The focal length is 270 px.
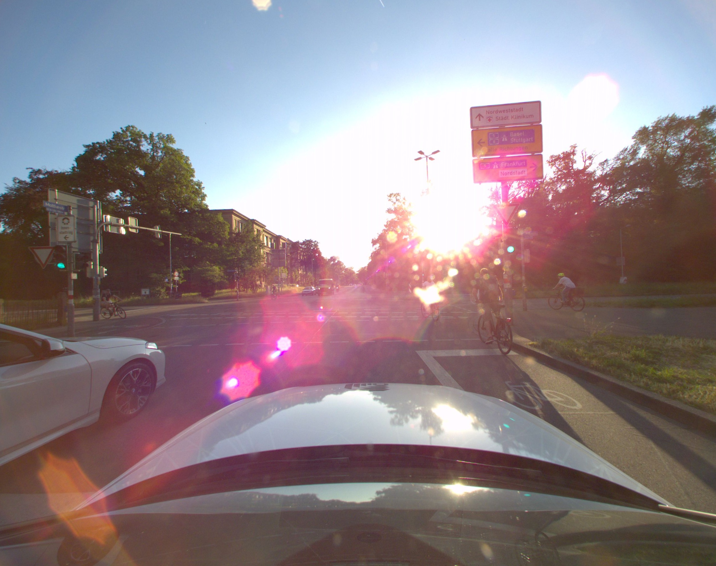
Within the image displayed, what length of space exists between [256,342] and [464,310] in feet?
33.7

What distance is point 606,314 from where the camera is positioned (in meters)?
10.2

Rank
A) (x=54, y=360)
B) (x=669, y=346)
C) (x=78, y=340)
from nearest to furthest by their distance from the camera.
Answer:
(x=54, y=360), (x=78, y=340), (x=669, y=346)

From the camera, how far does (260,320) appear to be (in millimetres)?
11936

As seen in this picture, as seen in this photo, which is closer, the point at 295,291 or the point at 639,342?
the point at 639,342

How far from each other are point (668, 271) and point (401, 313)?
152 feet

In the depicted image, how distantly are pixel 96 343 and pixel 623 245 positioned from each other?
173 ft

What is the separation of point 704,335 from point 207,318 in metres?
17.5

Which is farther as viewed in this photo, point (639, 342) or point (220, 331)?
point (220, 331)

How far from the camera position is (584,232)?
34.3 meters

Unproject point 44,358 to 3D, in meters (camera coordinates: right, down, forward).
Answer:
(-2.81, 0.67, 2.36)

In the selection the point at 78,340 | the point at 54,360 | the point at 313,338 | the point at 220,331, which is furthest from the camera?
the point at 220,331

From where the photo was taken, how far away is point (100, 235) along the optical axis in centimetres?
1484

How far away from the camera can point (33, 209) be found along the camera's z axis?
38333 millimetres

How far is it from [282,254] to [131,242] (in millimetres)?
19606

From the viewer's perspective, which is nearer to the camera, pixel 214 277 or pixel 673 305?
pixel 673 305

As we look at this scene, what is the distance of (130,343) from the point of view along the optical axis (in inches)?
131

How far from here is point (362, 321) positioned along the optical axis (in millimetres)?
10623

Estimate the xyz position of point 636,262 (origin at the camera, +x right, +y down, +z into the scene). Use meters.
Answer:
(37.08, -2.48, 36.33)

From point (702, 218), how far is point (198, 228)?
74524mm

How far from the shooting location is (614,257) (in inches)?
1426

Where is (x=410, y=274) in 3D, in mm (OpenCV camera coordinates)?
(7825, -1071, 44010)

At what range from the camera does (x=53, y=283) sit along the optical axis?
39.9 m
